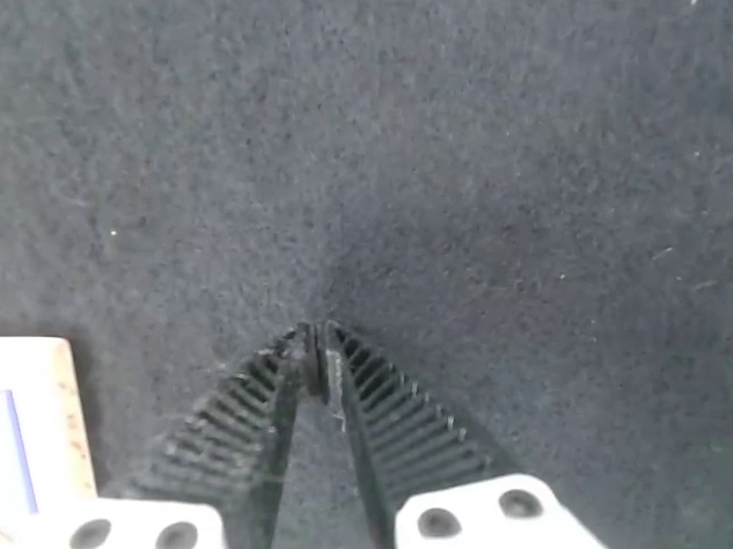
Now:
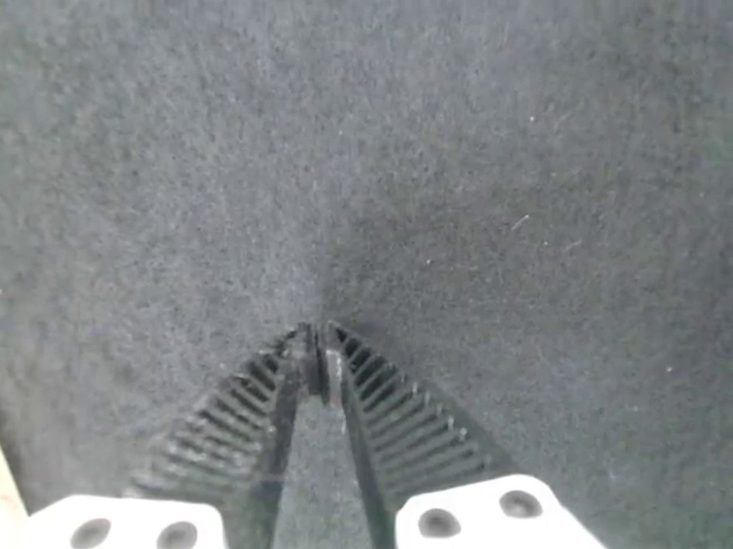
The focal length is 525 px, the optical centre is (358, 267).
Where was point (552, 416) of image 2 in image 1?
[642, 445]
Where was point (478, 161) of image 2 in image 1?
[636, 187]
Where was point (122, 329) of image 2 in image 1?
[236, 292]
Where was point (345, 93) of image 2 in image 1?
[521, 94]
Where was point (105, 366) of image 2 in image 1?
[210, 326]
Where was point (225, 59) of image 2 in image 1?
[408, 37]
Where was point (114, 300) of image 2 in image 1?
[234, 261]
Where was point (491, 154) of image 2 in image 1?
[649, 182]
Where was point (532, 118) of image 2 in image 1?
[696, 155]
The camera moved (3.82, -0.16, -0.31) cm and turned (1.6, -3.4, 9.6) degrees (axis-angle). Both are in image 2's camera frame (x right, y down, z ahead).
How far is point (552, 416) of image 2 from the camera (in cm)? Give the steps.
In image 1: (642, 445)
Lens distortion: small
With the camera's turn undone = (642, 445) rotated by (-1.6, 3.4, -9.6) degrees = (715, 413)
Parallax in x = 715 - 552 = 163 px
Pixels from centre = 715 - 358 = 357 px
Depth = (focal length * move right - pixels from centre * move ahead) / parallax = (525 * 3.82 - 357 * (-0.31)) / 163 = (2005.5 - (-110.67)) / 163 = 2116.17 / 163 = 13.0 cm
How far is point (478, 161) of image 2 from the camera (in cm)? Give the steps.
In image 1: (636, 187)
Lens distortion: small
With the camera's turn undone = (636, 187) rotated by (-1.6, 3.4, -9.6) degrees = (659, 150)
Parallax in x = 659 - 478 = 181 px
Pixels from centre = 659 - 358 = 301 px
Depth = (focal length * move right - pixels from centre * move ahead) / parallax = (525 * 3.82 - 301 * (-0.31)) / 181 = (2005.5 - (-93.31)) / 181 = 2098.81 / 181 = 11.6 cm
